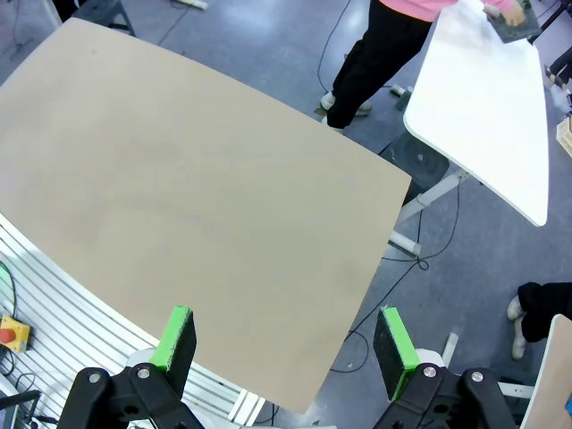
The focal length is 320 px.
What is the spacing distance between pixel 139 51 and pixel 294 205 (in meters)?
0.61

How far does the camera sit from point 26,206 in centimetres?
57.7

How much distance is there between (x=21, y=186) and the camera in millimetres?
587

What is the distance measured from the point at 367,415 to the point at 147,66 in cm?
170.6

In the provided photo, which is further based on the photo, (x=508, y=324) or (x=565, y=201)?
(x=565, y=201)

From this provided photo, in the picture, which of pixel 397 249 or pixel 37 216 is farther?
pixel 397 249

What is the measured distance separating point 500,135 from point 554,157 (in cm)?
219.7

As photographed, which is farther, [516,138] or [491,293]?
[491,293]

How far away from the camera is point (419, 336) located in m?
1.54

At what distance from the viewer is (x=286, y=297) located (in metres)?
0.63

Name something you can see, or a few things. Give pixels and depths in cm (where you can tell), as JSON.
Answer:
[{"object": "basket", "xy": [511, 27]}, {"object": "white table", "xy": [487, 117], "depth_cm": 89.9}]

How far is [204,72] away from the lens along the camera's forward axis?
0.75 m

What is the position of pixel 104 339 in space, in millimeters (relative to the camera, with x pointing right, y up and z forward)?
(-440, -281, 656)

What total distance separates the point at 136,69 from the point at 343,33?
1.88 meters

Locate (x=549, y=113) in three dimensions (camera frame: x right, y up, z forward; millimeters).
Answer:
(2656, 1105, 2365)

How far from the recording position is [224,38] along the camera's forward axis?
6.277 ft

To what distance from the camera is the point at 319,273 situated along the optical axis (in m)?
0.65

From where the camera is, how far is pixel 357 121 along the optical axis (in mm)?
1868
